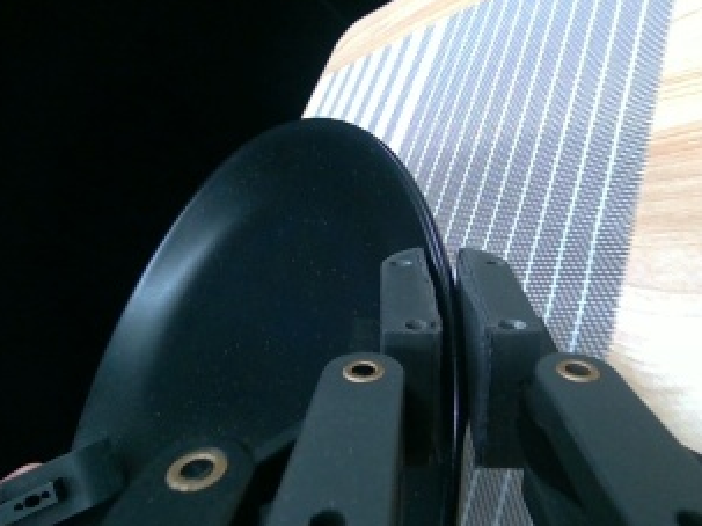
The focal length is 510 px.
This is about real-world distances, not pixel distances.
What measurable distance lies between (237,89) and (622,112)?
2.696 feet

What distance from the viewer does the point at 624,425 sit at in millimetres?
56

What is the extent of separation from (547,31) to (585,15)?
0.020 m

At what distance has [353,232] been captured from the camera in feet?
0.570

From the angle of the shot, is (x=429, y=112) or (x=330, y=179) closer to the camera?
(x=330, y=179)

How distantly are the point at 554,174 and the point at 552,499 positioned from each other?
0.553 ft

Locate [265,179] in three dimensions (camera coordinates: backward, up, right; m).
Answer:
(-0.212, 0.035, -0.035)

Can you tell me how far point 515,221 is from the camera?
21.1 centimetres

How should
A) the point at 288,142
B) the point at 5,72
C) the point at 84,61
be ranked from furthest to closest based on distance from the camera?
the point at 84,61
the point at 5,72
the point at 288,142

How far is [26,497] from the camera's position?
204 mm

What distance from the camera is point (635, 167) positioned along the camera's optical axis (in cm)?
17.9

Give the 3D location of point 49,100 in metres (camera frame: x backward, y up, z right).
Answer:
(-0.747, 0.228, -0.420)

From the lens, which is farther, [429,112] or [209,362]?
[429,112]

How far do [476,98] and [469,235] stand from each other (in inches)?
3.56

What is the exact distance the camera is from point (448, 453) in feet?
0.266

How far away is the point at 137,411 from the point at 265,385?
2.81 inches

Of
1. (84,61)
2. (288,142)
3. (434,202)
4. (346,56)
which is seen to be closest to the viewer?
(288,142)

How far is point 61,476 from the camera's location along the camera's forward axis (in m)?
0.207

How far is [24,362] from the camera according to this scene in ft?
2.471

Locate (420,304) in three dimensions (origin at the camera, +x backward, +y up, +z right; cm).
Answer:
(-8.4, -0.7, 1.2)

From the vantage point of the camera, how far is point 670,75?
0.607 ft

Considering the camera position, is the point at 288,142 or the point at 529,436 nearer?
the point at 529,436

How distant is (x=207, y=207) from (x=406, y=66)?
0.624 ft
